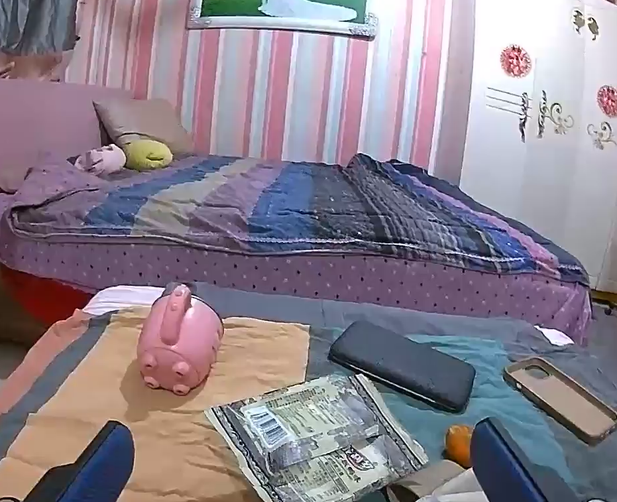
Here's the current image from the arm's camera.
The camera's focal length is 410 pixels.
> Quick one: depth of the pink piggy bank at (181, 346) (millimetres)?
Around 335 mm.
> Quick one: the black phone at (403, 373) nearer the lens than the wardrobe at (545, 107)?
yes
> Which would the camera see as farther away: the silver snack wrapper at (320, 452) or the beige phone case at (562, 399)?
The beige phone case is the farther one.
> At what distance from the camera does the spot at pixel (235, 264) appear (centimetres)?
The spot at pixel (235, 264) sits about 97.4 cm away.
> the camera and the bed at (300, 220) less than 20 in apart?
no
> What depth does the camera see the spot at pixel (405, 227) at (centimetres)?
Its depth is about 105.5 cm.
